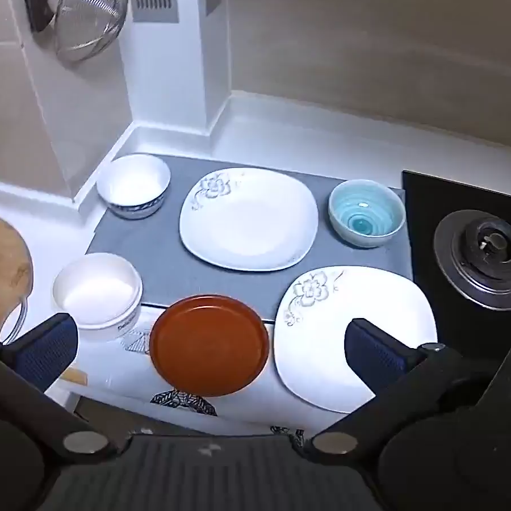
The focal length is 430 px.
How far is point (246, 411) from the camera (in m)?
0.471
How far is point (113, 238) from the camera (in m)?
0.666
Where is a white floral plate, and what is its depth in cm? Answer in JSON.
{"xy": [315, 314], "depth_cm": 54.1}
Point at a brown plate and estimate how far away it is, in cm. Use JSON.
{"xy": [208, 342], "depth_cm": 53.0}
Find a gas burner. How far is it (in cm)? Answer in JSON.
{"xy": [485, 258], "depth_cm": 55.5}
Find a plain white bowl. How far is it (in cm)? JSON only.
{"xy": [100, 289], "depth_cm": 58.2}
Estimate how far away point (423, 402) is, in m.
0.071
